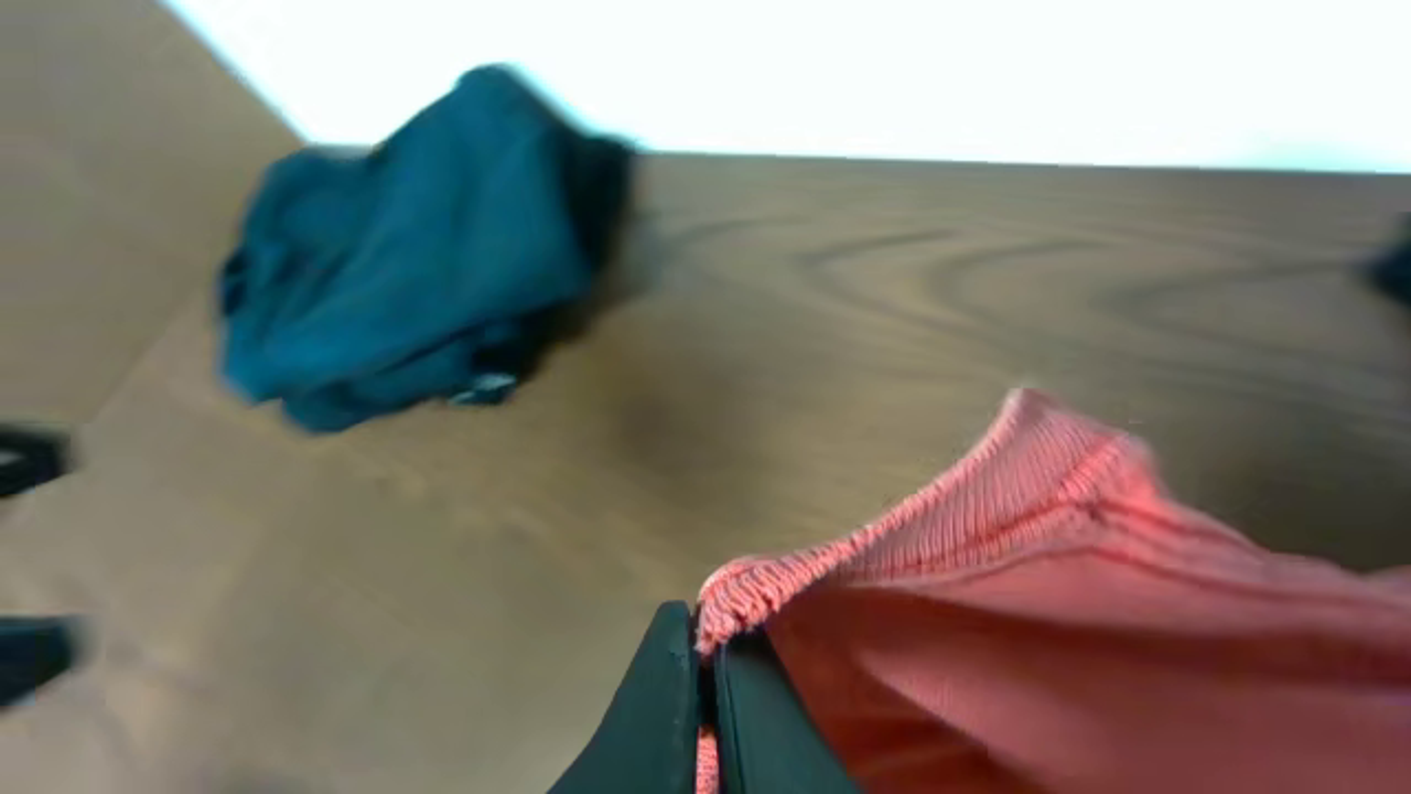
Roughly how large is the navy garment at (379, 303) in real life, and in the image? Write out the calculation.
True span ≈ 32.9 cm
Endpoints: (301, 424), (523, 85)
Apparent span = √((523 − 301)² + (424 − 85)²) = 405 px
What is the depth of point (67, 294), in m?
0.74
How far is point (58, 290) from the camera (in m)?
0.73
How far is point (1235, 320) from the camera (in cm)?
37.9
